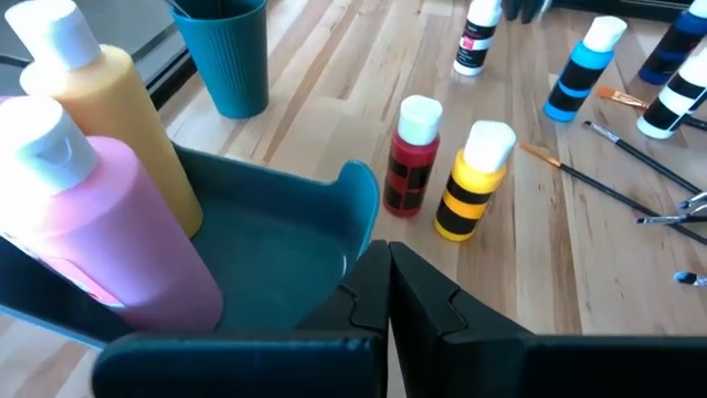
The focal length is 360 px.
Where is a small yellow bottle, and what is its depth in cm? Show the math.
Pixel: (479, 160)
Endpoints: (453, 168), (493, 190)
Apparent size = sqrt((493 - 453)**2 + (190 - 168)**2) = 46 px
Real size ~ 3.0 cm
Distance = focal length * real size / apparent size = 360 * 3.0 / 46 = 23.5 cm
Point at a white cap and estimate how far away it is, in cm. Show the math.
Pixel: (48, 153)
Endpoints: (49, 98), (49, 195)
Apparent size = 195 - 98 = 97 px
Real size ~ 3.2 cm
Distance = focal length * real size / apparent size = 360 * 3.2 / 97 = 11.9 cm
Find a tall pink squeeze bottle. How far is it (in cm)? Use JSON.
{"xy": [86, 216], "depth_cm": 12.6}
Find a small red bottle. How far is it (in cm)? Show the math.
Pixel: (415, 137)
Endpoints: (390, 150), (433, 162)
Apparent size = sqrt((433 - 390)**2 + (162 - 150)**2) = 45 px
Real size ~ 3.1 cm
Distance = focal length * real size / apparent size = 360 * 3.1 / 45 = 24.8 cm
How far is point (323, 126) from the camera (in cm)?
36.6
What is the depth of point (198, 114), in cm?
37.1
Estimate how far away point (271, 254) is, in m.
0.269
